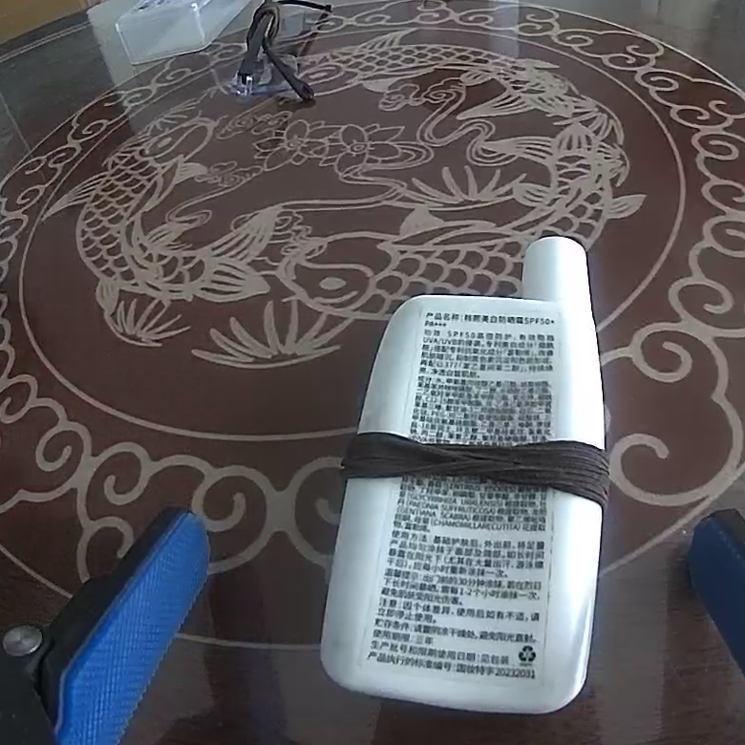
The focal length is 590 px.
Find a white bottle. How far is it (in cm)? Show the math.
Location: (469, 503)
Opposite edges: (346, 454), (608, 484)
Apparent size = sqrt((608 - 346)^2 + (484 - 454)^2) = 264 px
Physical size: about 5.0 cm
Distance from the camera = focal length * physical size / apparent size = 590 * 5.0 / 264 = 11.2 cm
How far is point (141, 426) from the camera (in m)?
0.14
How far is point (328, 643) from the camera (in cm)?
9.0
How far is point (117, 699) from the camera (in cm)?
6.6
